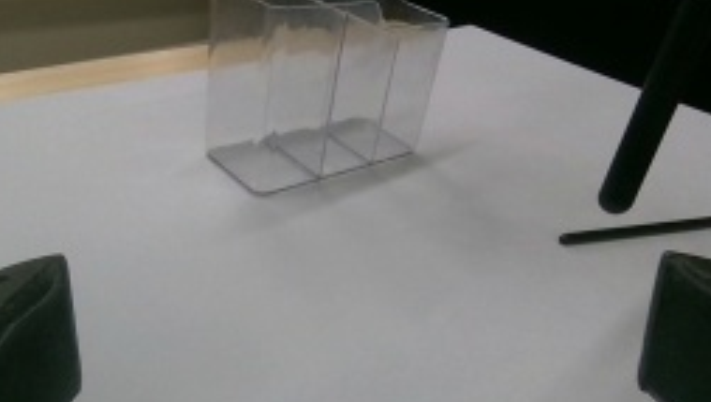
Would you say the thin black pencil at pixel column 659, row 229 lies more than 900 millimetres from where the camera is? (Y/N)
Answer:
N
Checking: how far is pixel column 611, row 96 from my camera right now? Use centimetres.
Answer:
Its depth is about 56 centimetres.
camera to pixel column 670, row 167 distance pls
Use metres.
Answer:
0.45 metres or so.
